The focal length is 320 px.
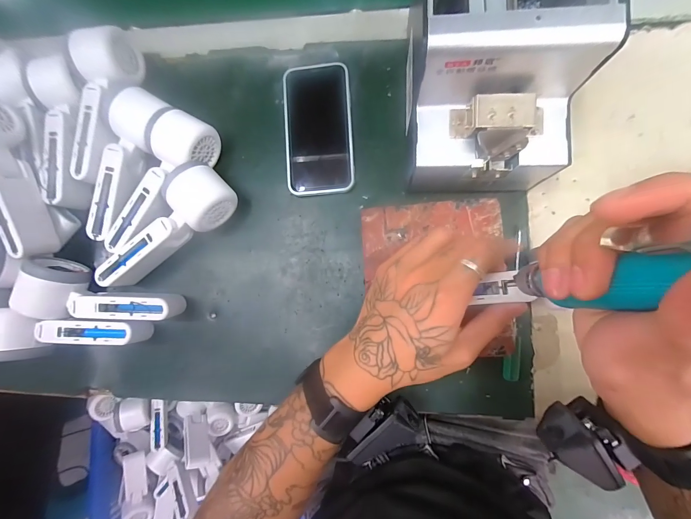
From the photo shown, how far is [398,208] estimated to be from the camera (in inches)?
12.31

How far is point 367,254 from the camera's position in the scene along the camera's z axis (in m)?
0.314

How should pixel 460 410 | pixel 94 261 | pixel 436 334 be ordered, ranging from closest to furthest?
1. pixel 436 334
2. pixel 460 410
3. pixel 94 261

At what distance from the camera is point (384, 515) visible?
1.113 ft

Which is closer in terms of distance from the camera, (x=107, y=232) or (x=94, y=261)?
(x=107, y=232)

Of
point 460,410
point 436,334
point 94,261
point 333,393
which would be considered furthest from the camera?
point 94,261

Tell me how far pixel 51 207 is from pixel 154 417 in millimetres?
440

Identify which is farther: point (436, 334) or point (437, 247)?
point (437, 247)

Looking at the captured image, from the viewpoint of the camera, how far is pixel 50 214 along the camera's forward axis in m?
0.353

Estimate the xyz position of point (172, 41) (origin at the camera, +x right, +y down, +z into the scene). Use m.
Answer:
(-0.200, -0.252, 0.375)

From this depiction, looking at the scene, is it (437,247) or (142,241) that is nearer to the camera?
(437,247)

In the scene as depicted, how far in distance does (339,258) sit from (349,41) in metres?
0.247

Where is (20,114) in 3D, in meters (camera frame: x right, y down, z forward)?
(-0.347, -0.154, 0.347)

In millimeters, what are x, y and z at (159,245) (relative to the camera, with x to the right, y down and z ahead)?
(-192, -15, 336)

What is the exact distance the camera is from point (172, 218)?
0.335 metres

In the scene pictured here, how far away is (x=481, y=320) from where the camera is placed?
0.255 metres

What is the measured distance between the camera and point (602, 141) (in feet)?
1.089

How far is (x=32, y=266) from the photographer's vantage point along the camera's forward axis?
1.060ft

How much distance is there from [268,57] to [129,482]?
78.7cm

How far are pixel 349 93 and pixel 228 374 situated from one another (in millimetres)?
338

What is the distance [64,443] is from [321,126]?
847mm

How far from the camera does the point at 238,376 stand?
35.2 centimetres

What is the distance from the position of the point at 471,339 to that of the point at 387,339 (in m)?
0.065
